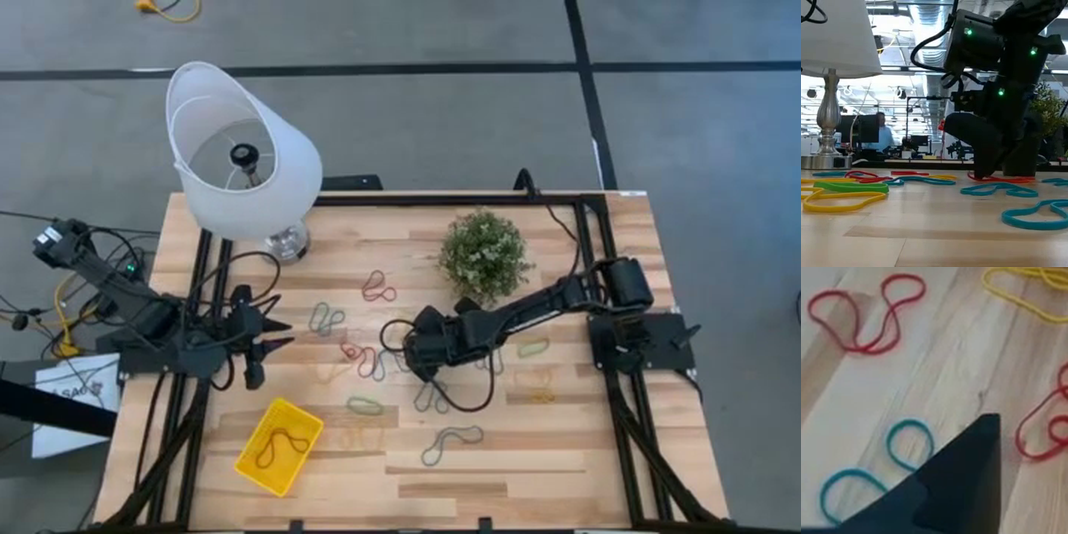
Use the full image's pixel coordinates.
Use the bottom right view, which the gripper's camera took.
* **camera depth of pixel (804, 343):** 35.2 cm
* **camera depth of pixel (916, 499):** 7.1 cm
* **camera depth of pixel (880, 426):** 30.6 cm
* **camera depth of pixel (826, 508):** 28.3 cm
* **camera depth of pixel (887, 362):** 33.3 cm
* **camera depth of pixel (911, 505):** 6.9 cm
